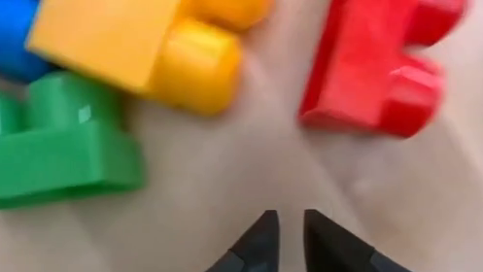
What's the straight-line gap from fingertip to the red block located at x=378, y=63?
58 mm away.
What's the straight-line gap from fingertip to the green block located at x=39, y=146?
83 mm away.
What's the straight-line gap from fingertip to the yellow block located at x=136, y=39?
76 mm away.
